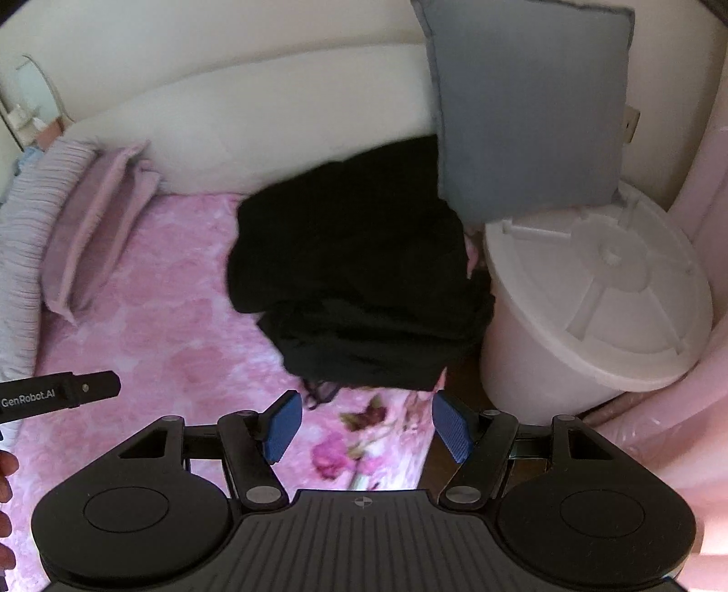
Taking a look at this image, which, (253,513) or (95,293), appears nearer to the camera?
(253,513)

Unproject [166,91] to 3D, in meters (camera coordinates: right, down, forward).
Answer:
(-0.486, -0.551, 0.587)

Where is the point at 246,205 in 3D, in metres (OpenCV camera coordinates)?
(-0.229, -0.214, 0.606)

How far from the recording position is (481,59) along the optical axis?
34.2 cm

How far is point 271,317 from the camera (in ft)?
1.647

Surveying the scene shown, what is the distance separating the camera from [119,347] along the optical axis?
552 mm

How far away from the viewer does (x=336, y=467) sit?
15.76 inches

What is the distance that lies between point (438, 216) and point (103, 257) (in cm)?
77.0

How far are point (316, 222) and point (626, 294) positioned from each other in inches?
20.51

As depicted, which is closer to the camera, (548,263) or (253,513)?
(253,513)

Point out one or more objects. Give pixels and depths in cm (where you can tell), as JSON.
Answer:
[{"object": "grey cushion", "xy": [528, 100], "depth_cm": 37.6}, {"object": "pink curtain", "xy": [701, 219]}, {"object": "white lidded bin", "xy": [605, 292], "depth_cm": 44.3}]

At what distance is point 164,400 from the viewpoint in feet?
1.560

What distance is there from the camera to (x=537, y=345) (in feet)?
1.480

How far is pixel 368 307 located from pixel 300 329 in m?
0.094

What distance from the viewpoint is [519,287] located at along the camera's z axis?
46.1 cm

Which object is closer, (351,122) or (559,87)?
(559,87)

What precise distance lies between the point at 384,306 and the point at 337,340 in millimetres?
72

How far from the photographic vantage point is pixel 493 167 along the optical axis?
45.6cm
